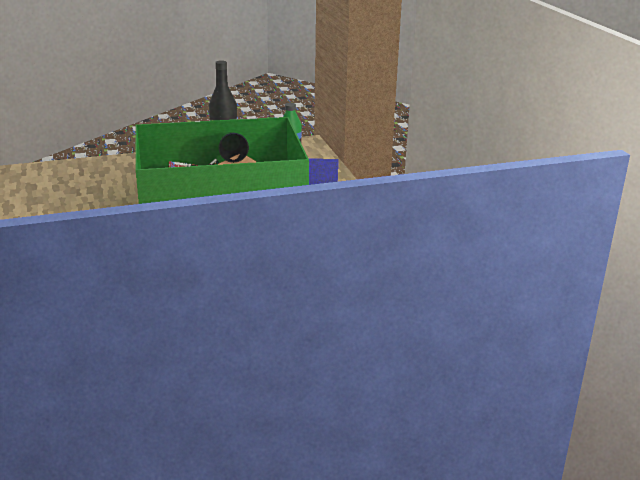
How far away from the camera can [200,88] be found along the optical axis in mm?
5527

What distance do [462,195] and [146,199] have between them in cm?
99.6

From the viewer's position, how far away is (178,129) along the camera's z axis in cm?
213.5

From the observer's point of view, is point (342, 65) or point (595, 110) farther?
point (342, 65)

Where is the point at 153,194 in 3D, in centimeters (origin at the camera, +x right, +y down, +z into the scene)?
(-38.4, -10.5, 188.7)

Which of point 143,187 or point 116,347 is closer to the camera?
point 116,347

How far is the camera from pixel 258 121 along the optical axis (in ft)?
7.11

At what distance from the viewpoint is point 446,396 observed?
4.110ft

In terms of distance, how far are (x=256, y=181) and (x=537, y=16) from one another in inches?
29.21

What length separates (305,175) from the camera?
6.367ft

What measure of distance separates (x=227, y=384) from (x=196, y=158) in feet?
3.81

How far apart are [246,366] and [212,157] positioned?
1163 mm

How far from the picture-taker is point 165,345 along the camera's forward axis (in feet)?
3.47

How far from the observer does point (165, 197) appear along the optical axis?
1.90m

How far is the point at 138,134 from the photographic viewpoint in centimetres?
212.0

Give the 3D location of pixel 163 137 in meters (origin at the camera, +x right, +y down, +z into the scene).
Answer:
(-0.409, -0.268, 2.137)

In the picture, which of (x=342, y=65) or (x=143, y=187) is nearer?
(x=143, y=187)
